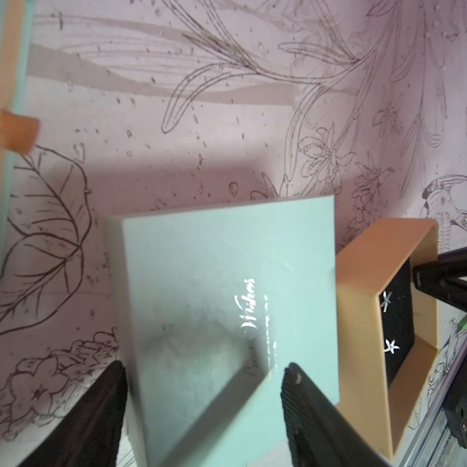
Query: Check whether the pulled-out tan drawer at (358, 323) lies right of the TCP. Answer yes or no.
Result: Yes.
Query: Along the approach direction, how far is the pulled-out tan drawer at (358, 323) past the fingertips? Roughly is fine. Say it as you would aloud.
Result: Three centimetres.
